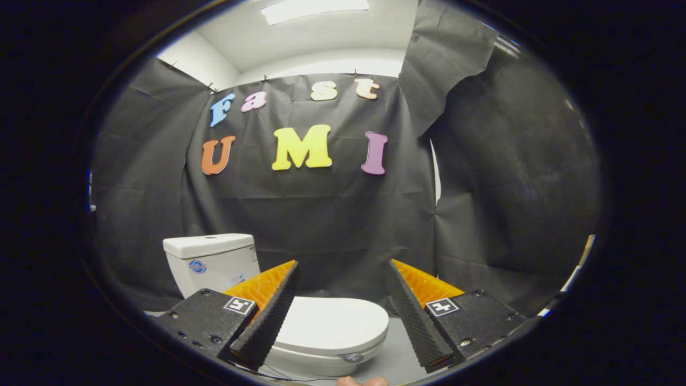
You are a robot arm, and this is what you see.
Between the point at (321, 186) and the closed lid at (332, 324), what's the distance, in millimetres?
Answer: Straight line: 863 millimetres.
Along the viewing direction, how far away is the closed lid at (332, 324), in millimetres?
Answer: 382 millimetres or so.
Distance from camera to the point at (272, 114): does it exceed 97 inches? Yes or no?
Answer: no
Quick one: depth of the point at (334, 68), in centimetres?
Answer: About 114.7 centimetres from the camera.
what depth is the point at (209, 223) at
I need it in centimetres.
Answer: Roughly 96.0 centimetres from the viewpoint.
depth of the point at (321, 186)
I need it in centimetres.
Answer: I'd say 106.4 centimetres.
